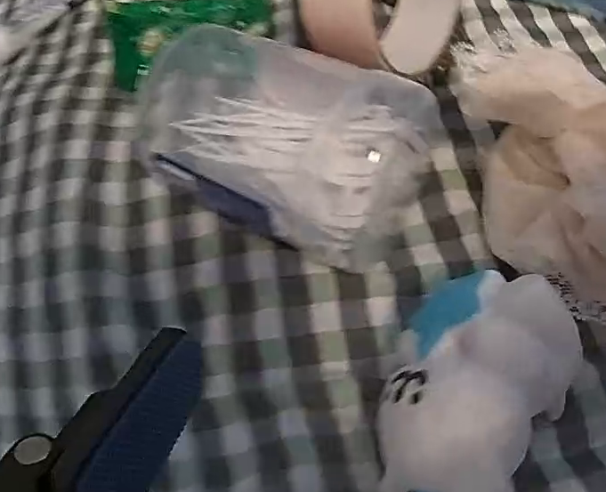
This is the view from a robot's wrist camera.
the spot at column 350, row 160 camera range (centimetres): 17
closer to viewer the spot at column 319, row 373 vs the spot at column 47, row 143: spot at column 319, row 373
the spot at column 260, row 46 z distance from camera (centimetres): 18
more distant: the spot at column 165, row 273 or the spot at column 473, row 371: spot at column 165, row 273
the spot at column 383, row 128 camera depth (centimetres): 17
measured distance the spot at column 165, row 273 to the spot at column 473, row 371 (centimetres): 11
